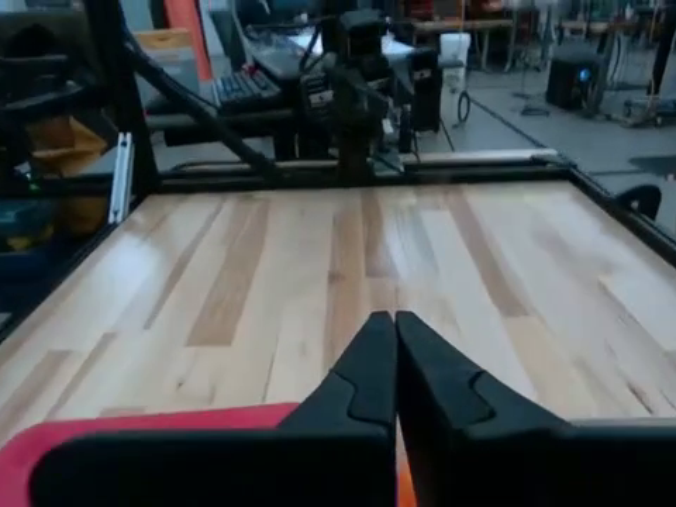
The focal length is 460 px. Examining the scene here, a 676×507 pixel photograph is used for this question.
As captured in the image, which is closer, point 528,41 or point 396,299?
point 396,299

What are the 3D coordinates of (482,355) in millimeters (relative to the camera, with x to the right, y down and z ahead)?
(127, 90, 400)

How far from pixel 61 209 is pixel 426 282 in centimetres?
122.2

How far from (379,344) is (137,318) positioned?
1.483ft

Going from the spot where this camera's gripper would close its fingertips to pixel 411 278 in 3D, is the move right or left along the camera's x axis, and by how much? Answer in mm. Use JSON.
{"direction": "right", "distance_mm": 70}

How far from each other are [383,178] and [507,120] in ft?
13.898

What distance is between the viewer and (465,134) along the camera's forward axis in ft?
12.940

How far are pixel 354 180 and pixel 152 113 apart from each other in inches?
22.65

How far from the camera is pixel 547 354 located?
1.300ft

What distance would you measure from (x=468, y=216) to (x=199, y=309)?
15.56 inches

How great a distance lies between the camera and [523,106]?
4.981 meters

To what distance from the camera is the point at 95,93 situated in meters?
1.024

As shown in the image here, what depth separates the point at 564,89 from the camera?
459.3cm

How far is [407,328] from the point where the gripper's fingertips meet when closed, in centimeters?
1.5

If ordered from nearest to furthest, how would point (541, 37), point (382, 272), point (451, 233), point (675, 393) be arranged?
point (675, 393)
point (382, 272)
point (451, 233)
point (541, 37)

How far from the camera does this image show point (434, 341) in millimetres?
87

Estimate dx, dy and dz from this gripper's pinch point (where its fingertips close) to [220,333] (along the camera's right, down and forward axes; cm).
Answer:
(-12.8, 5.8, 34.1)

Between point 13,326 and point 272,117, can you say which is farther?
point 272,117

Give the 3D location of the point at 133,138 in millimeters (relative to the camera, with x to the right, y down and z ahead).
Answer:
(-352, -197, 798)

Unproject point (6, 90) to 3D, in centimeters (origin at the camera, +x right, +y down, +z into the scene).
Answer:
(-63.2, -31.0, 88.5)

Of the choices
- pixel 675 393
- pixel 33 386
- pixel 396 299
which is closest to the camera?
pixel 675 393

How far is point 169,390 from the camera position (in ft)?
1.239

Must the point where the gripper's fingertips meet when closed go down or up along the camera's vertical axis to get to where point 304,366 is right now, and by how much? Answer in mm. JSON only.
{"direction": "down", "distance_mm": 78}

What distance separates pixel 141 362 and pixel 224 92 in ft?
2.973

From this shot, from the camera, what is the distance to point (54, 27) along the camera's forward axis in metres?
1.266

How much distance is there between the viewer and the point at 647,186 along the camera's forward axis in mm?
664

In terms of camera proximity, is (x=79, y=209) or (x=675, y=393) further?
(x=79, y=209)
